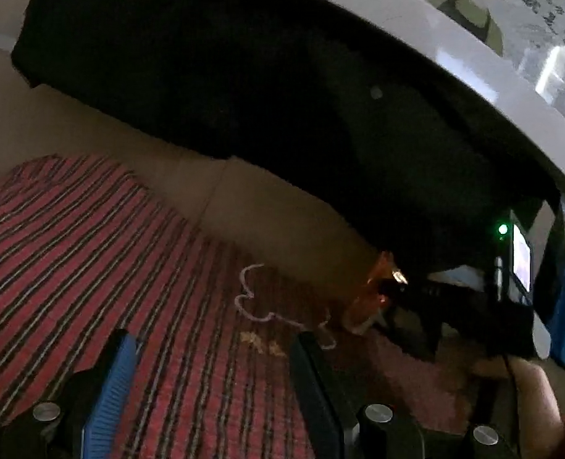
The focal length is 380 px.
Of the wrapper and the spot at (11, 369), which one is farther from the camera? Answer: The wrapper
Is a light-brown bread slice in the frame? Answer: No
